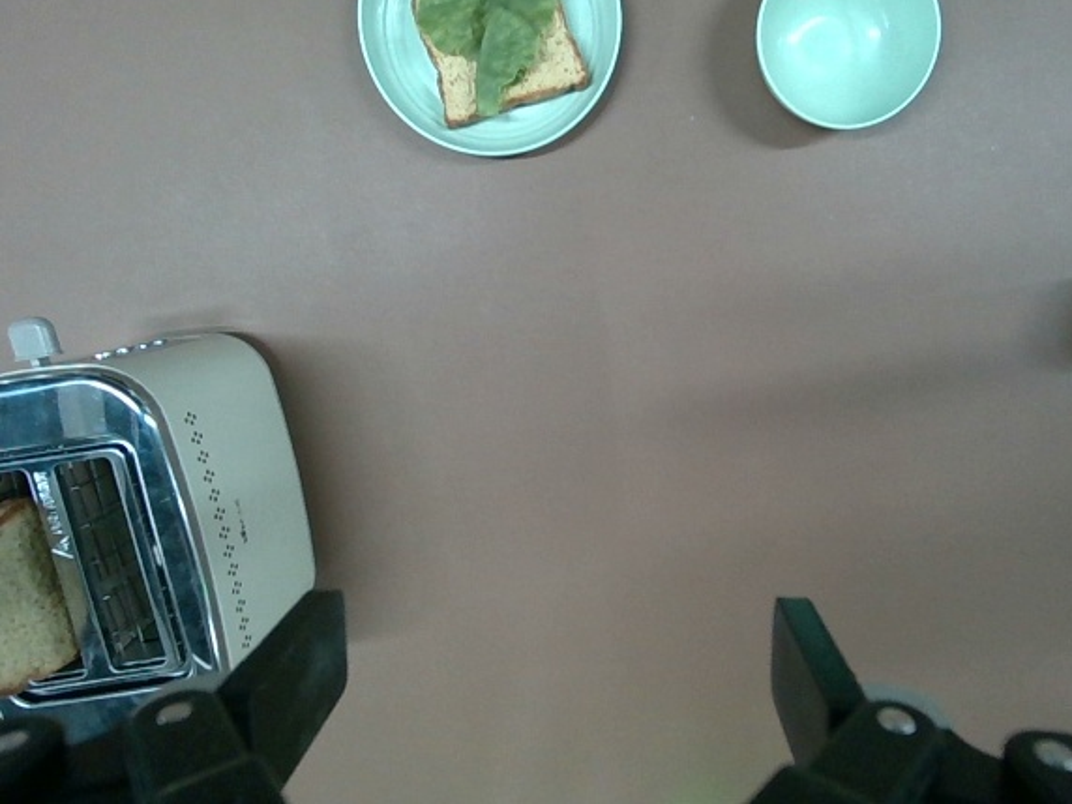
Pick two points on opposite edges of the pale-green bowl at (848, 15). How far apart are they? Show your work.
True size ~ 13.2 cm
Edges: (758, 31), (939, 31)
Size in pixels = 939 - 758 = 181 px
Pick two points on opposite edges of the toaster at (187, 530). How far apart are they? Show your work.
True size ~ 18.5 cm
Edges: (45, 530), (308, 530)
Size in pixels = 308 - 45 = 263 px
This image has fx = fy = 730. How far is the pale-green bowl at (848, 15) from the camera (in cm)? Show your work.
Distance = focal length * true size / size in pixels = 730 * 13.2 / 181 = 53.2 cm
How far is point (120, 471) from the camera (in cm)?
43.5
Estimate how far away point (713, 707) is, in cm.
66.6
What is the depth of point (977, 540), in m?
0.65
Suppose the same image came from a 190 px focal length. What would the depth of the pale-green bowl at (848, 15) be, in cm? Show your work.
Distance = focal length * true size / size in pixels = 190 * 13.2 / 181 = 13.9 cm
